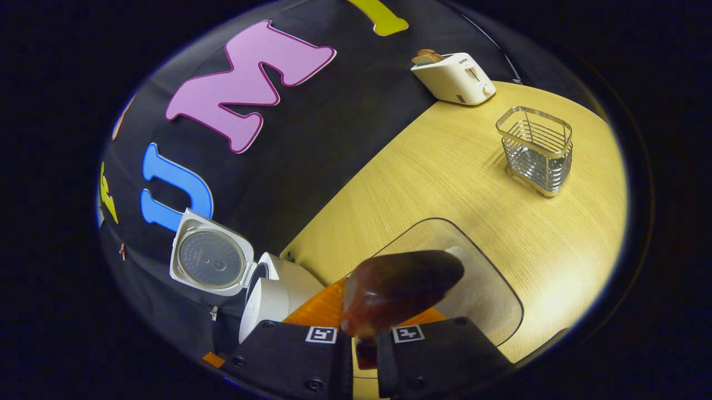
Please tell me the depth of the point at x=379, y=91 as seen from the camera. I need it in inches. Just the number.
15.3
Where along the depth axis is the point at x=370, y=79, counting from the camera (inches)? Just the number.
13.9
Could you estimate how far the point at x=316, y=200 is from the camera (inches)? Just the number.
22.3
